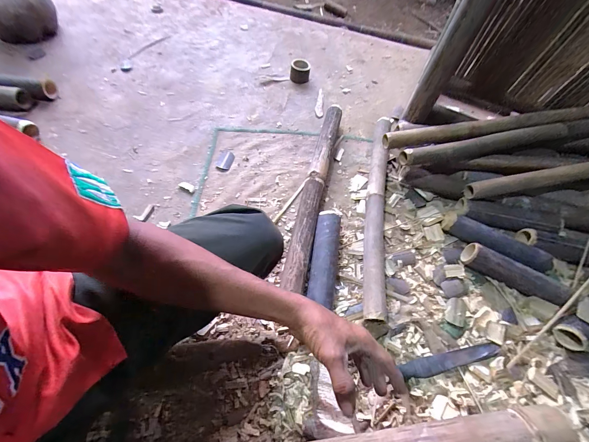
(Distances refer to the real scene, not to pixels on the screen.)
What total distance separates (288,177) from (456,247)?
496 millimetres

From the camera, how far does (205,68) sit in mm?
1026

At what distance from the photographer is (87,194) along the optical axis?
26.5 cm

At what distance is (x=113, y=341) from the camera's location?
354 mm

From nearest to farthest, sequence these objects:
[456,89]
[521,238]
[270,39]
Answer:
[521,238] < [456,89] < [270,39]

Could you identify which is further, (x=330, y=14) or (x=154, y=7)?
(x=330, y=14)

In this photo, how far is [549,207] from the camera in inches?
29.32

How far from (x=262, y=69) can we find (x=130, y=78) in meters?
0.466

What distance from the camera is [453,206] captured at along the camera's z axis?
79.2cm

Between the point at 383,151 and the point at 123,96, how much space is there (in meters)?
0.871

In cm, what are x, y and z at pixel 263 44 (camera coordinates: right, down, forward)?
(-12.5, -70.0, 107.7)

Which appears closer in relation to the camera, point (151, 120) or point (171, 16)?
point (151, 120)

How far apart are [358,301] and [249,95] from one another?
0.786 meters

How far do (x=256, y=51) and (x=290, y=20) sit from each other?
14.36 inches

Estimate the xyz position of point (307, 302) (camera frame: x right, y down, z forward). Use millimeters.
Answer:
(17, 107, 357)

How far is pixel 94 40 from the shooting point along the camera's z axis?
1.008 m

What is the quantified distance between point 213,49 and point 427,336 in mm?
1205

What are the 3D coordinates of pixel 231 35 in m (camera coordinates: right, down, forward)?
(-0.256, -0.759, 1.111)

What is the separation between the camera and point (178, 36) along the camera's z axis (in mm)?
1100

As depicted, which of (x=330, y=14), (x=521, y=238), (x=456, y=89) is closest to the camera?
(x=521, y=238)

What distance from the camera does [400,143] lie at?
0.767 metres

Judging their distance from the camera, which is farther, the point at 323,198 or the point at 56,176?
the point at 323,198

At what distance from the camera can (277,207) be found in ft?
2.469
